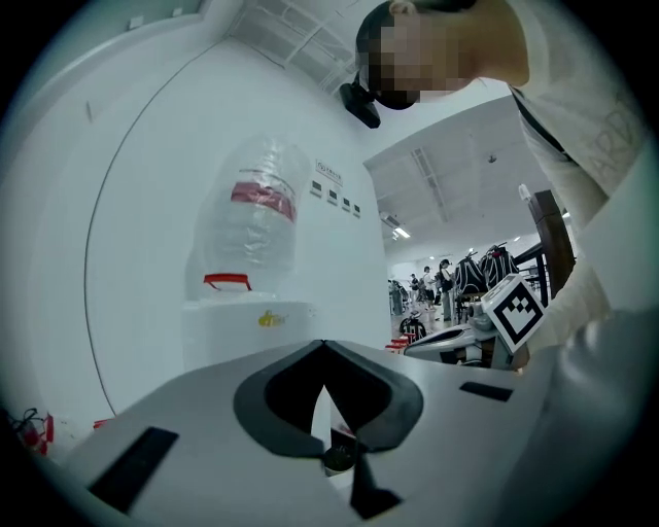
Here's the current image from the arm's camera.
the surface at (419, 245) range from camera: 620 cm
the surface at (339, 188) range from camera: 99 cm
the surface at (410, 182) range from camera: 340 cm
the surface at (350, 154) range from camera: 120 cm
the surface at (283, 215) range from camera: 37 cm
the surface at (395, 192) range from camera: 386 cm
